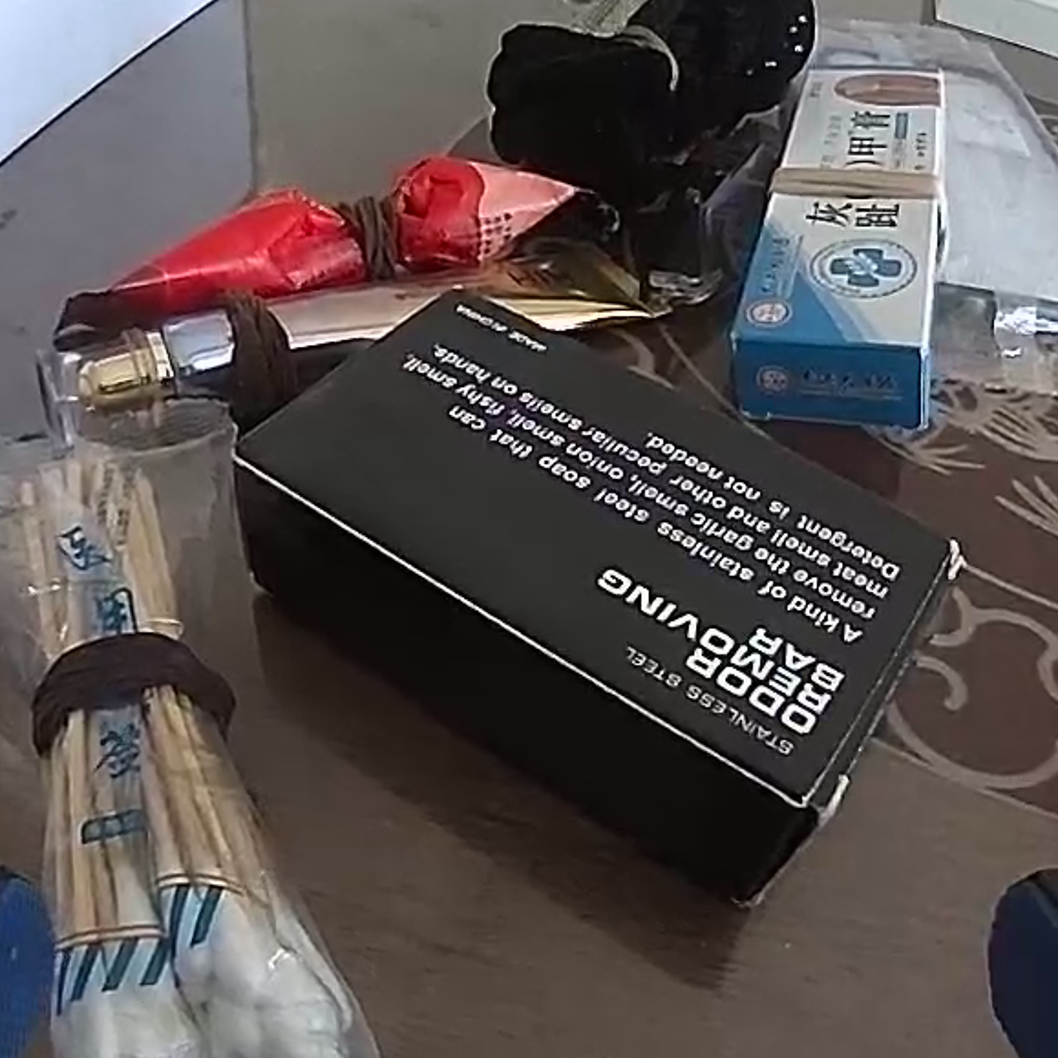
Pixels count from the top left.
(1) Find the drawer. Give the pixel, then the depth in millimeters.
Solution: I'd need a view that shows the drawer, and this one doesn't.
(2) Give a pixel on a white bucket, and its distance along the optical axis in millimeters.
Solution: There isn't a white bucket in this view.
